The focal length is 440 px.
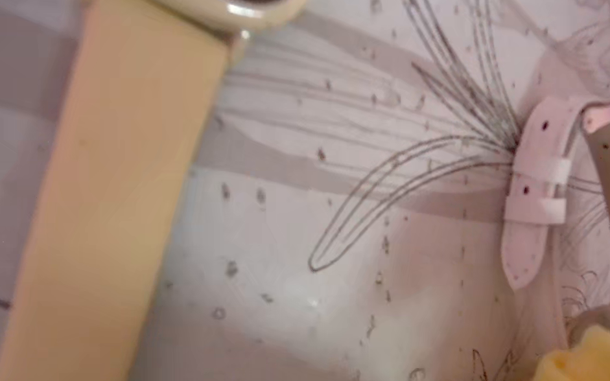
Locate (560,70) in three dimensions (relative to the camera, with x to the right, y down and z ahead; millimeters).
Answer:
(64, -29, 104)

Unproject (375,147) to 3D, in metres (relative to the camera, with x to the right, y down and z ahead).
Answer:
(0.014, -0.008, 0.085)

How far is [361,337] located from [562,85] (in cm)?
7.8

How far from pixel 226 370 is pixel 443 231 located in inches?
2.08

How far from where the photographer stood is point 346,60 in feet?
0.261

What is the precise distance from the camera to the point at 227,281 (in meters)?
0.077

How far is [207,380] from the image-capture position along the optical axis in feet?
0.255

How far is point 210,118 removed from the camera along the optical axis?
0.236 feet

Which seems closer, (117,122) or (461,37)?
(117,122)

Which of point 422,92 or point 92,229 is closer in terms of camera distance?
point 92,229

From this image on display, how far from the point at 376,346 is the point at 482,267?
34 millimetres

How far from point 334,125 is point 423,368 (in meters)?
0.060

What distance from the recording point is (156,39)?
0.064m

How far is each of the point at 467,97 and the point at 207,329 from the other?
68 mm

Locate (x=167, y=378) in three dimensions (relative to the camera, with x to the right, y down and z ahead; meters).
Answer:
(-0.022, 0.029, 0.075)

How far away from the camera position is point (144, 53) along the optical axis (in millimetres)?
64

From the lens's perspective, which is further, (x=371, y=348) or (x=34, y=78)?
(x=371, y=348)

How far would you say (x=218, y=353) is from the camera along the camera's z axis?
0.255ft

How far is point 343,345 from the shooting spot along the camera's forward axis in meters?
0.089

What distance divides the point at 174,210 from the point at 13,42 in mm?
25

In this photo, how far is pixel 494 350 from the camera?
0.112m
